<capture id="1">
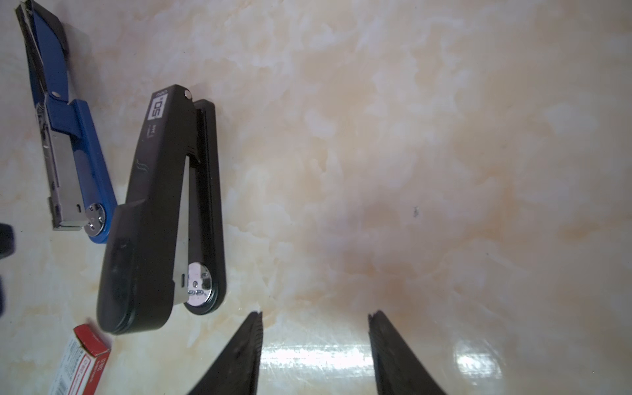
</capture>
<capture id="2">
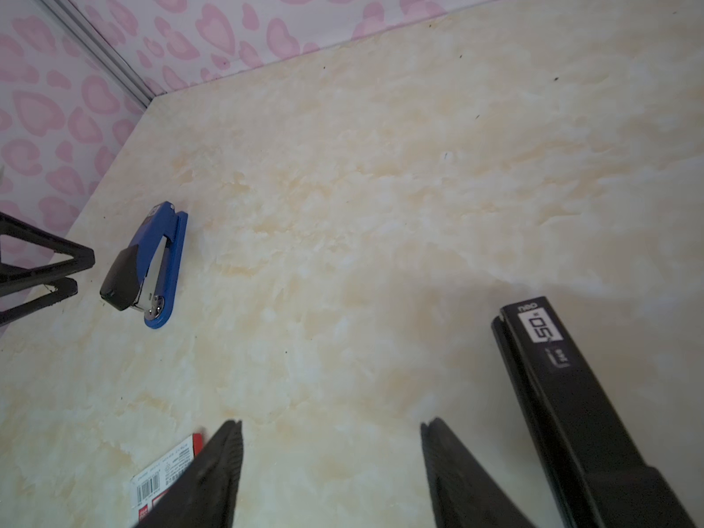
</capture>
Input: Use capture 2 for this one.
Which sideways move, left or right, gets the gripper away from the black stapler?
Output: left
